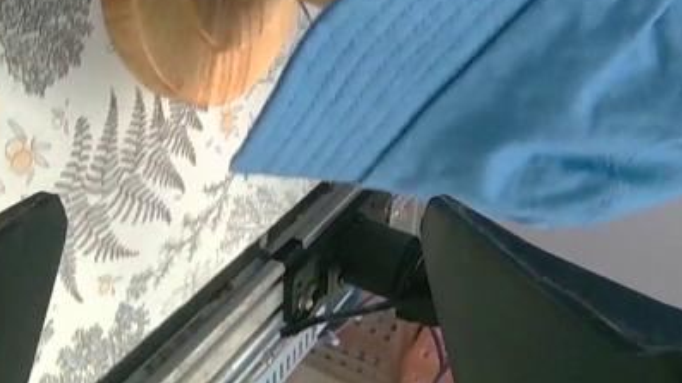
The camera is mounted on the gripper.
(1) With the blue hat held fixed, is a leftward move what the gripper needs to line up with it?
(A) Yes
(B) No
Solution: (B) No
(2) Will moving the gripper forward by 10 centimetres overshoot the blue hat at the fingertips?
(A) No
(B) Yes
Solution: (B) Yes
